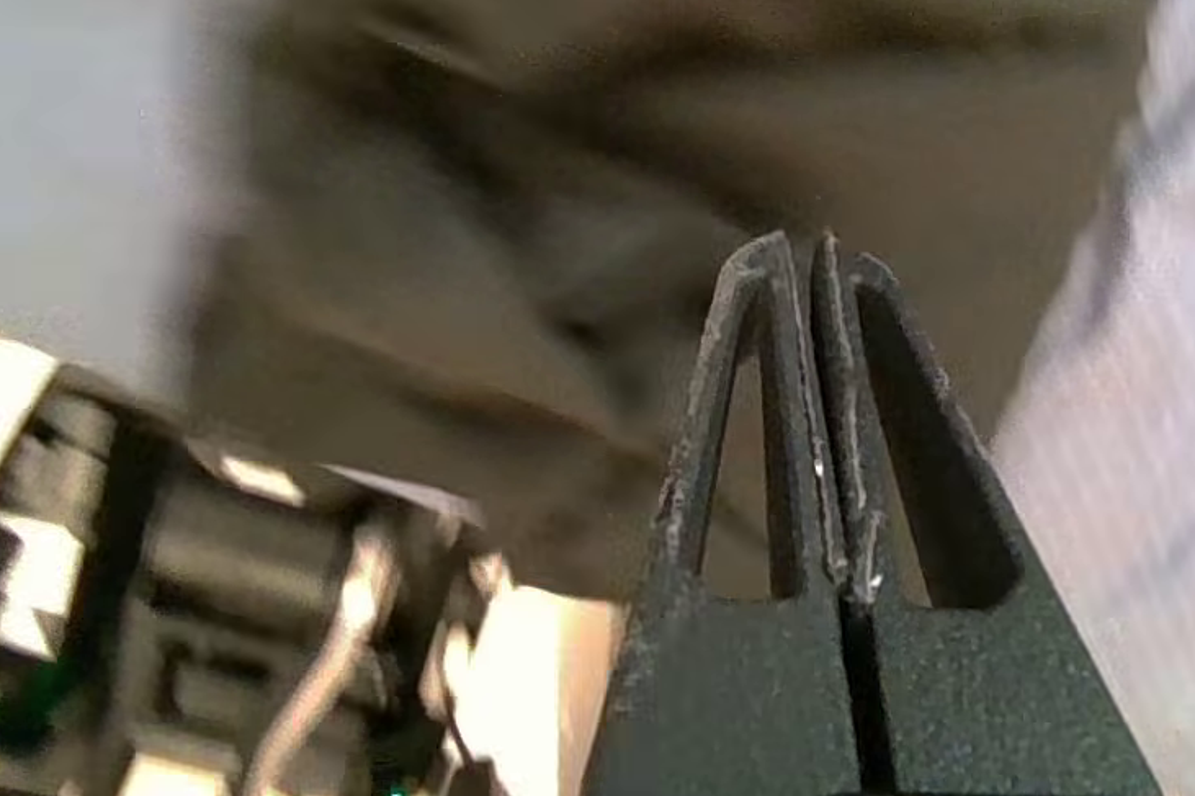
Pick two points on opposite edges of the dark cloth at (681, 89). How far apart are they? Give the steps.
True span ≈ 20.9 cm
Edges: (272, 12), (1102, 168)
Apparent span = √((1102 − 272)² + (168 − 12)²) = 845 px
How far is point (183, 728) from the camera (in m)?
0.701
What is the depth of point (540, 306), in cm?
23.6
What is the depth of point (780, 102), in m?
0.231
